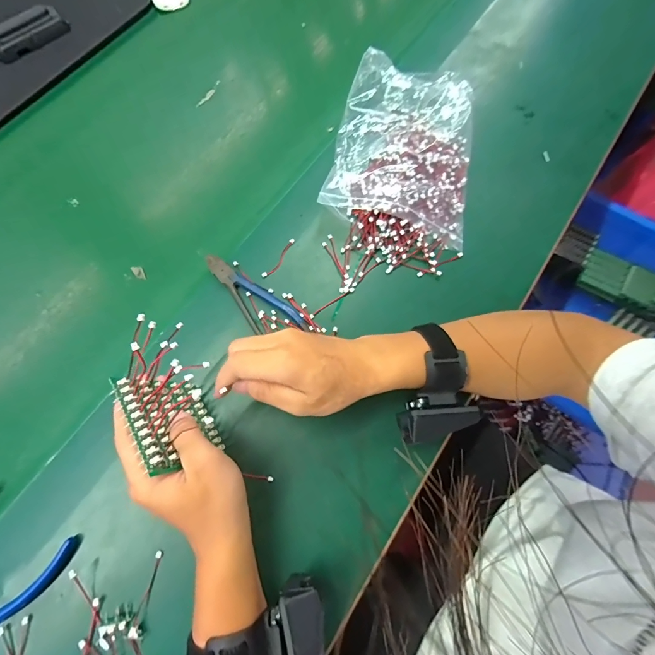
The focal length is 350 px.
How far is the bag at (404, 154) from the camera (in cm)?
41.6
